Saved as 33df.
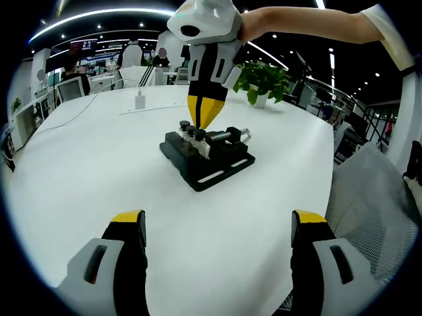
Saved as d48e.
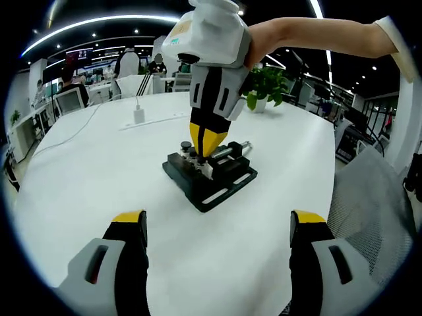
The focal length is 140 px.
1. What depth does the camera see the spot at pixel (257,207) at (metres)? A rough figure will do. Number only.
0.21
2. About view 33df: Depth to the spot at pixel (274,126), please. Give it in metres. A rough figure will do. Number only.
0.53
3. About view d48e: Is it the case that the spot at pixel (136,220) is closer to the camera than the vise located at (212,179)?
yes
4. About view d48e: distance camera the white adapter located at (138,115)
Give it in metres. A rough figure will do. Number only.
0.42
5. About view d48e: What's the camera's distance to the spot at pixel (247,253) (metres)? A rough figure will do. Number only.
0.14
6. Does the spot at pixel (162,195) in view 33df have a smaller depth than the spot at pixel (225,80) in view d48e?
no
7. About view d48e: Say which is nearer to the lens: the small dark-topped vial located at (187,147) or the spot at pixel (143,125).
small dark-topped vial located at (187,147)
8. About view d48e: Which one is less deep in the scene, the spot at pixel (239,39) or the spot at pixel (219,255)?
spot at pixel (239,39)
